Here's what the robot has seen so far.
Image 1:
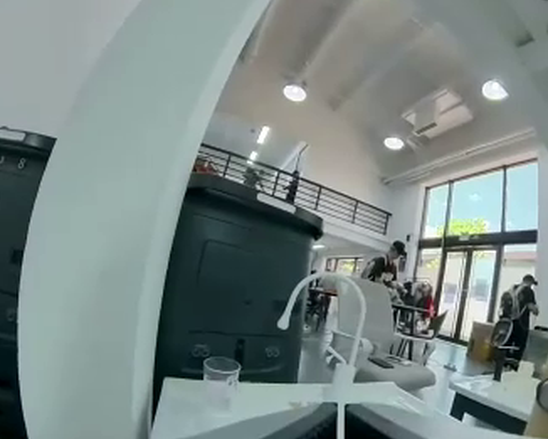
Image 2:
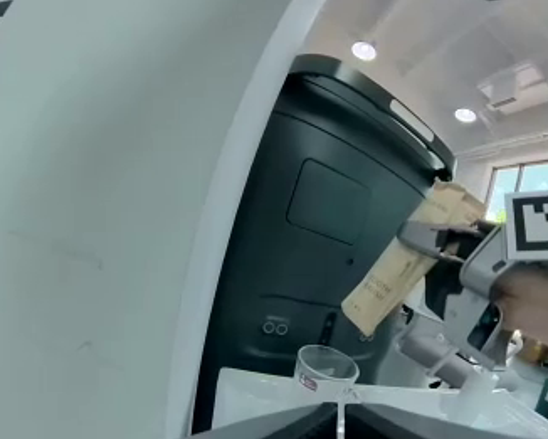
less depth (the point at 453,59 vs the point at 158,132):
the point at 158,132
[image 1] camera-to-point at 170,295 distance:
66.9 cm
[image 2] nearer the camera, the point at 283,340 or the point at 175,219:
the point at 175,219
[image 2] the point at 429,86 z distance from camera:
496.6 cm
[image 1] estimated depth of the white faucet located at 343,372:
56.6 cm
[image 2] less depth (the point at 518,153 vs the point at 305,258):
the point at 305,258
